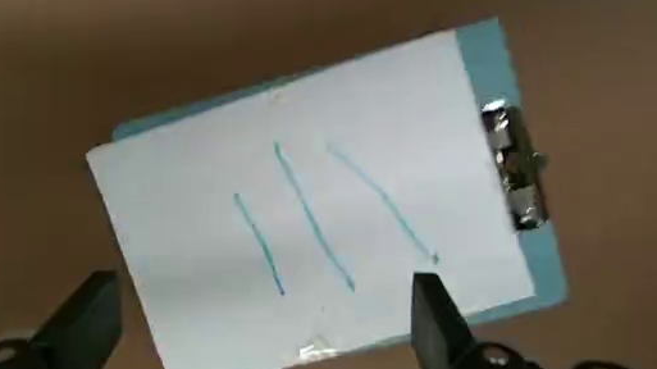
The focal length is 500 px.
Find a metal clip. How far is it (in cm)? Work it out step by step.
Location: (519, 163)
Endpoints: (501, 100), (539, 226)
Span in the image = √((539 − 501)² + (226 − 100)²) = 132 px
True span ≈ 9.9 cm
Depth = focal length × true span / span in the image = 500 × 9.9 / 132 = 37.5 cm
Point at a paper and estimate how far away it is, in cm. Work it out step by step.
Location: (277, 214)
Endpoints: (132, 276), (492, 161)
Span in the image = √((492 − 132)² + (276 − 161)²) = 378 px
True span ≈ 29.7 cm
Depth = focal length × true span / span in the image = 500 × 29.7 / 378 = 39.3 cm
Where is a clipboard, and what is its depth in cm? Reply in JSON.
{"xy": [482, 44], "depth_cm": 37.0}
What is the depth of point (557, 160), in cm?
37.2
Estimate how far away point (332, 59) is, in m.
0.379
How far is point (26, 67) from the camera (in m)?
0.397
